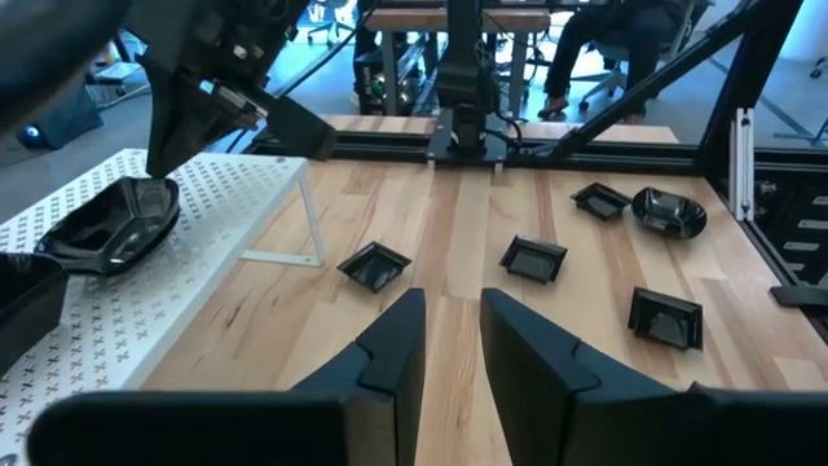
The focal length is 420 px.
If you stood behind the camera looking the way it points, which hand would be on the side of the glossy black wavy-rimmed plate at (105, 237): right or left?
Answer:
left
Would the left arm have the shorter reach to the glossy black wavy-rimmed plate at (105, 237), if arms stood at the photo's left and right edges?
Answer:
yes
